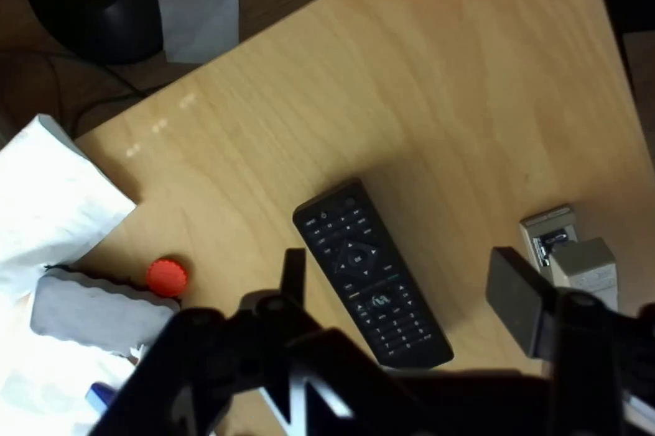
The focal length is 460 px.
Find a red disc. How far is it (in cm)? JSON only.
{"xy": [167, 277], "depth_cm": 35.5}
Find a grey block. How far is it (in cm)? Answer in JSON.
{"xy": [99, 311], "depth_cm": 34.9}
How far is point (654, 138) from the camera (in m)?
1.039
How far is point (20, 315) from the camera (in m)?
0.374
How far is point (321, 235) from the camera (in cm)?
31.2
